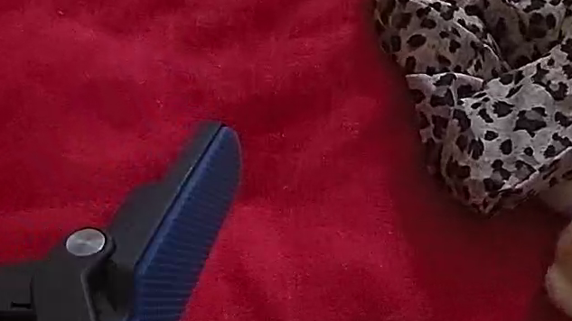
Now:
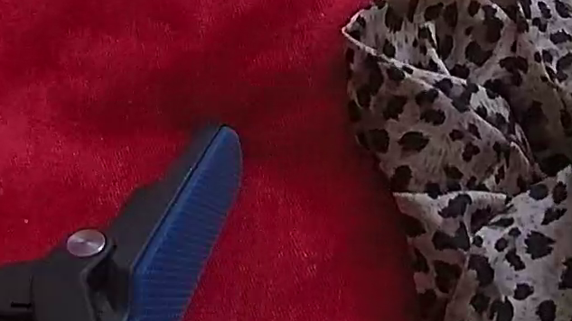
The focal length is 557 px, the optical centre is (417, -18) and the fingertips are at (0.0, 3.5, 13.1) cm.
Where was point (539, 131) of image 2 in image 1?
[506, 40]
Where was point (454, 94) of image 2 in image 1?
[442, 11]
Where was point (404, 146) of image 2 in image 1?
[410, 44]
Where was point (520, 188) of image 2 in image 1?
[493, 75]
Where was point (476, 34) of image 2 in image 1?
out of view
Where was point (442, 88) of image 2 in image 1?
[433, 7]
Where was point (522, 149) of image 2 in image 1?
[493, 49]
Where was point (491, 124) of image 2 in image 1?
[468, 30]
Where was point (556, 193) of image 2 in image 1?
[517, 78]
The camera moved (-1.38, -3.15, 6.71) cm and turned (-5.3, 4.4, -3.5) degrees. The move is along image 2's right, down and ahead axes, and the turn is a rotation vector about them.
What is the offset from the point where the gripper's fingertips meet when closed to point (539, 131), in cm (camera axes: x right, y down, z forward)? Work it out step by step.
Match in image 1: (506, 40)
Lens distortion: small
Corrected for the turn = (506, 40) rotated by (5.3, -4.4, 3.5) degrees = (460, -8)
Parallax in y = -8 - 131 = -139 px
Pixels from centre = -8 - (-18) = 10 px
Depth = (focal length × move down - pixels from centre × move ahead) / parallax = (557 × (-3.15) - 10 × 6.71) / (-139) = (-1754.55 - 67.1) / (-139) = -1821.65 / (-139) = 13.1 cm
Right of the camera ≈ 3.0 cm
Down from the camera ≈ 3.7 cm
From the fingertips = (right, down, depth) - fingertips = (3.0, 3.7, 13.1) - (0.0, 3.5, 13.1) = (3.0, 0.2, 0.0) cm
Is that point where the fingertips would close? maybe
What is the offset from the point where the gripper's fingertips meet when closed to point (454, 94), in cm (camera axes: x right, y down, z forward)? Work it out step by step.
Match in image 1: (442, 11)
Lens distortion: small
Corrected for the turn = (442, 11) rotated by (5.3, -4.4, 3.5) degrees = (399, -40)
Parallax in y = -40 - 94 = -134 px
Pixels from centre = -40 - (-18) = -22 px
Depth = (focal length × move down - pixels from centre × move ahead) / parallax = (557 × (-3.15) - (-22) × 6.71) / (-134) = (-1754.55 - (-147.62)) / (-134) = -1606.93 / (-134) = 12.0 cm
Right of the camera = (x - centre x) × depth / focal length = (454 - 417) × 12.0 / 557 = 0.8 cm
Down from the camera = (y - centre y) × depth / focal length = (94 - (-18)) × 12.0 / 557 = 2.4 cm
From the fingertips = (right, down, depth) - fingertips = (0.8, 2.4, 12.0) - (0.0, 3.5, 13.1) = (0.8, -1.1, -1.1) cm
Is that point where the fingertips would close? maybe
